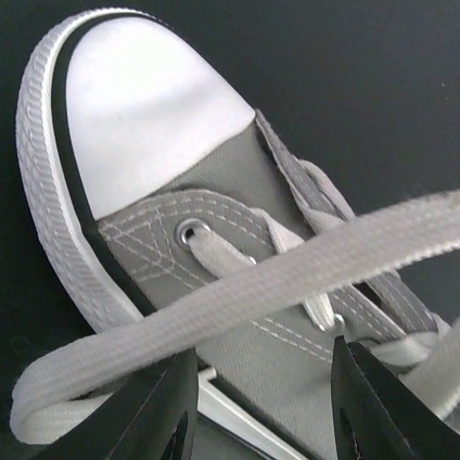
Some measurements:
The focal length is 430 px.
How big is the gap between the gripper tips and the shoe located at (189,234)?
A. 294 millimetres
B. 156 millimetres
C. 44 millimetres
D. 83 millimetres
C
